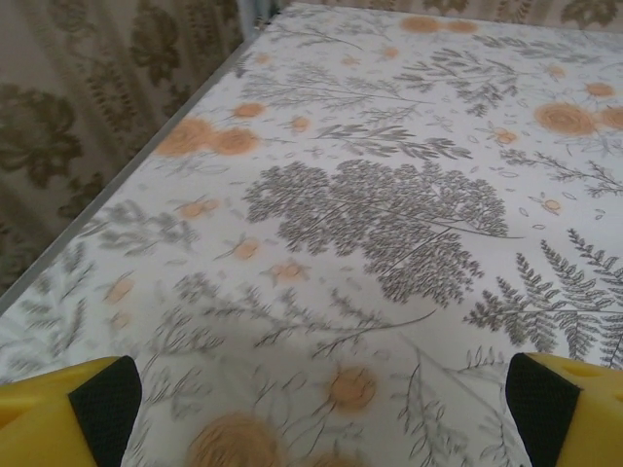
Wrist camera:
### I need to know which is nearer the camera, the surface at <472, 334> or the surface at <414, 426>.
The surface at <414, 426>

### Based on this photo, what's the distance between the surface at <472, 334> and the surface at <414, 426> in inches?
Roughly 2.0 in

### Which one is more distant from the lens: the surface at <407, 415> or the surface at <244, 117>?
The surface at <244, 117>

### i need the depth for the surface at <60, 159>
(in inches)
Roughly 10.8 in

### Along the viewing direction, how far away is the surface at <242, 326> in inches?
Roughly 7.2 in

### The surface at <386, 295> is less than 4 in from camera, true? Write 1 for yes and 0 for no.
0

